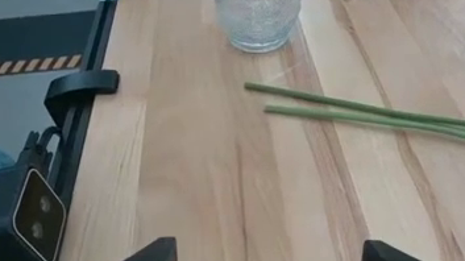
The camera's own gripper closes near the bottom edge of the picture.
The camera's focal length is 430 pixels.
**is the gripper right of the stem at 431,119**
Nope.

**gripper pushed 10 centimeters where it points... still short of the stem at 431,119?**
Yep.

